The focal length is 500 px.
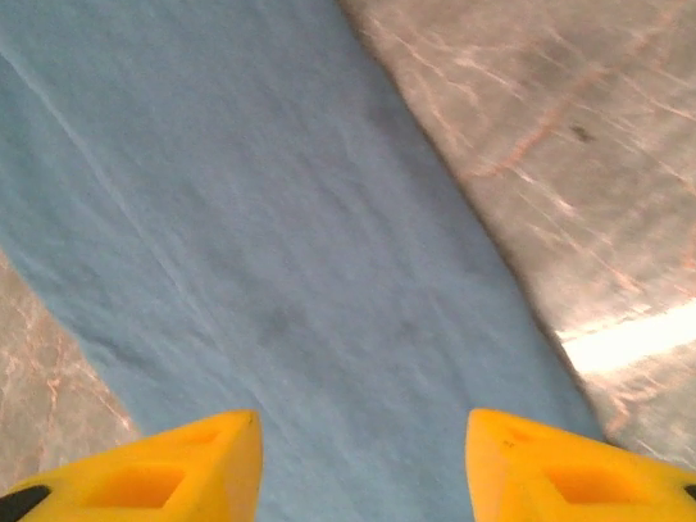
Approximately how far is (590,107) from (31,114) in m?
0.232

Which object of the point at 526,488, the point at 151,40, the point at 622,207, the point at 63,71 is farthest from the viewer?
the point at 63,71

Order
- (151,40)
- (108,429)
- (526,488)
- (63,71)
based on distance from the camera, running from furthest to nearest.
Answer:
(108,429)
(63,71)
(151,40)
(526,488)

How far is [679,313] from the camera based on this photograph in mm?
151

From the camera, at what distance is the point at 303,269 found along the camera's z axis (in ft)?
0.651

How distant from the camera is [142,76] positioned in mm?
197

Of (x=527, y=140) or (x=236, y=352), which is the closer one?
(x=527, y=140)

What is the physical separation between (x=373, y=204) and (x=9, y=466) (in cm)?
32.1

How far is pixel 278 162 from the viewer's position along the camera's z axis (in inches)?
7.36

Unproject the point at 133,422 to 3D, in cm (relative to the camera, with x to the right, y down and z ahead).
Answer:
(-11.4, 8.6, 27.2)

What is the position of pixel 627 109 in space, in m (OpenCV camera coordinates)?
(0.080, -0.043, 0.139)

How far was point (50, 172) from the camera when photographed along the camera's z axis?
235 millimetres

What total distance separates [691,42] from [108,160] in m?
0.217

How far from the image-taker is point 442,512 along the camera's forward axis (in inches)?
8.35

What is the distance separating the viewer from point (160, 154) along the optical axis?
207 millimetres

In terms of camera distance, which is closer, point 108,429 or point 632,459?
point 632,459

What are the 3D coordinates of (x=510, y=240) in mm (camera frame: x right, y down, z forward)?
(54, -7, 164)

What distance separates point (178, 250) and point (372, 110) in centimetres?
10.8

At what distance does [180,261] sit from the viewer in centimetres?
22.2

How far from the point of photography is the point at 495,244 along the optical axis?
0.545 feet

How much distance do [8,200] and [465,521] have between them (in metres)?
0.263

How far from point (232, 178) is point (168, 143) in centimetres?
3.2

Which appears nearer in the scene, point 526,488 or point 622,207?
point 526,488
